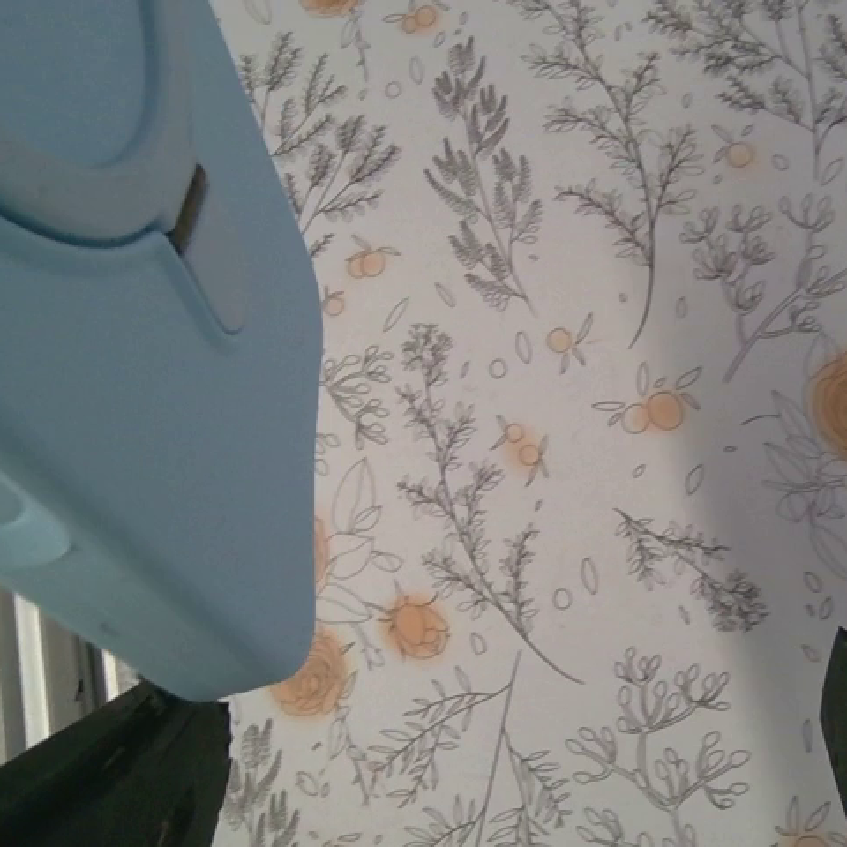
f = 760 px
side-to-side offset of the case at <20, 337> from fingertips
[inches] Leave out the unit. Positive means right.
-1.5

